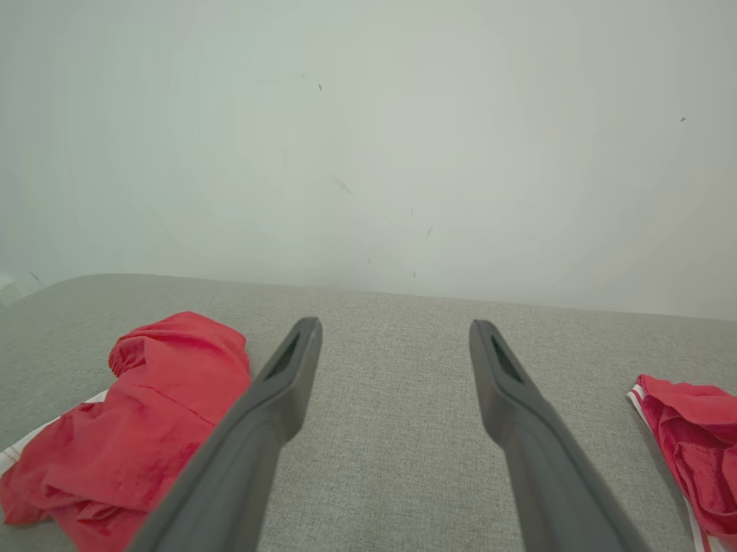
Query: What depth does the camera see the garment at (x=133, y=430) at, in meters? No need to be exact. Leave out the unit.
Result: 0.22
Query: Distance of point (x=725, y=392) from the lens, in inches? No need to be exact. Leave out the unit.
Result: 10
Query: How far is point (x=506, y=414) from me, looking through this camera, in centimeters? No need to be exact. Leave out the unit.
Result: 8
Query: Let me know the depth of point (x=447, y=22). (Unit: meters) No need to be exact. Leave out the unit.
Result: 0.53
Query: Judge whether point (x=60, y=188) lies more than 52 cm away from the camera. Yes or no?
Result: yes
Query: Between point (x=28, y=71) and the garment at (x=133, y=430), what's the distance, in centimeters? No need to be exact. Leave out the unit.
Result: 88
